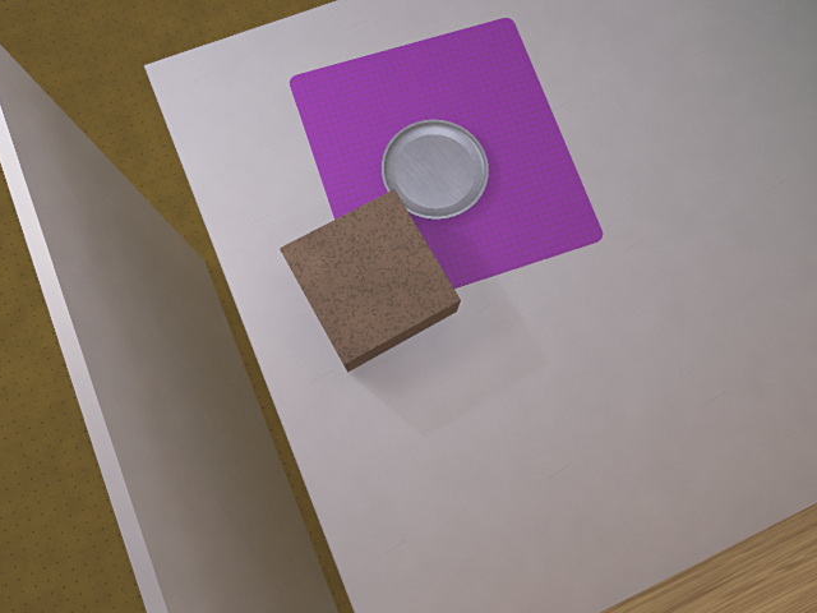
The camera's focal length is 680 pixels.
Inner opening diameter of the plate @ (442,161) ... 15.8 centimeters
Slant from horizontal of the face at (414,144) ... 2°
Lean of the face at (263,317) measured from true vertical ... 90°
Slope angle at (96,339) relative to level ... 90°
